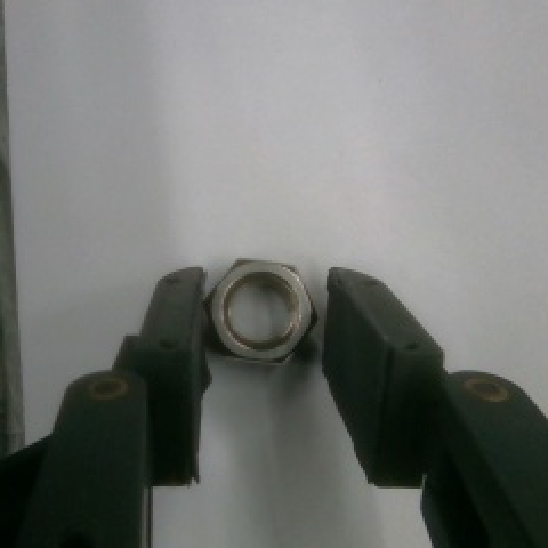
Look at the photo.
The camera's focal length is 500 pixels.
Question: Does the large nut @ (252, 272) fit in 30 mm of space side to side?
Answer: Yes.

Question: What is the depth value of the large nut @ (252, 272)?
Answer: Estimated at 90 mm.

